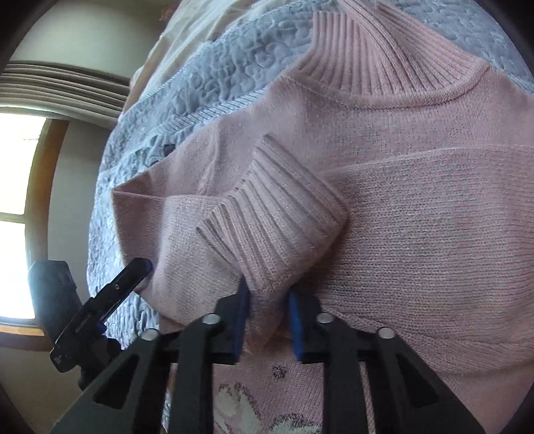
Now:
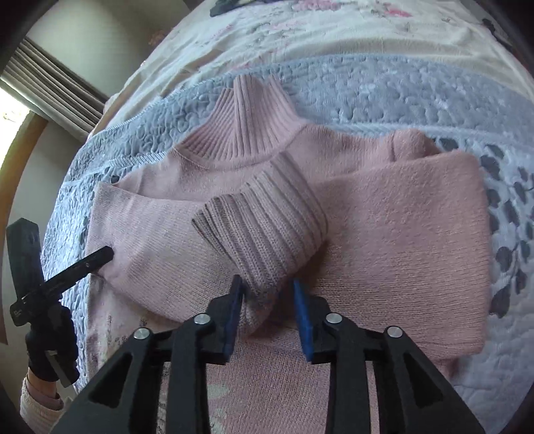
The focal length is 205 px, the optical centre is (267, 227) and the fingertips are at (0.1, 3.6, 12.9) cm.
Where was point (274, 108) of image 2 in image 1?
[421, 35]
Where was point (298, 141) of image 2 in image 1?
[485, 84]
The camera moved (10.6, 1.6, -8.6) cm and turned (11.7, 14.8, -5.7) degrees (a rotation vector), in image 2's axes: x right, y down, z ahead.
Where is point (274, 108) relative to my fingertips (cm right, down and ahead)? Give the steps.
Match in image 1: (421, 35)
Lens distortion: too large to triangulate
Estimated depth ≈ 21.6 cm
Right of the camera ≈ 0.9 cm
Down from the camera ≈ -14.2 cm
Offset = (right, down, depth) - fingertips = (0.9, -14.2, 21.6) - (0.1, 3.6, 12.9) = (0.8, -17.8, 8.7) cm
Between the fingers? no
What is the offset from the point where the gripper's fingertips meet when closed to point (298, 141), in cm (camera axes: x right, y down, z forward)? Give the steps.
Match in image 1: (485, 84)
Lens distortion: too large to triangulate
Estimated depth ≈ 18.4 cm
Right of the camera ≈ 3.1 cm
Down from the camera ≈ -8.3 cm
Offset = (right, down, depth) - fingertips = (3.1, -8.3, 18.4) - (0.1, 3.6, 12.9) = (3.0, -11.9, 5.5) cm
Between the fingers? no
